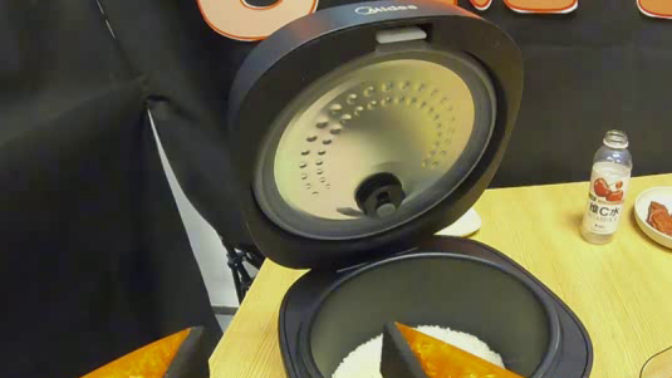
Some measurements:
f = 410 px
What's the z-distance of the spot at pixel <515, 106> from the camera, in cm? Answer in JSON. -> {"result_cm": 29}
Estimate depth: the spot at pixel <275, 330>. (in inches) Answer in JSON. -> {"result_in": 21}
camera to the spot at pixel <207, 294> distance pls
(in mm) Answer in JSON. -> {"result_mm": 1287}
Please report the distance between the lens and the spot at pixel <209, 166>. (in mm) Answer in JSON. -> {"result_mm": 1074}
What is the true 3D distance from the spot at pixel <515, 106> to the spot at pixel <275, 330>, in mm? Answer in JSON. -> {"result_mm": 446}
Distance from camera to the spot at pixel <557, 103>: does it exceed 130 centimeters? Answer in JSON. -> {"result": false}
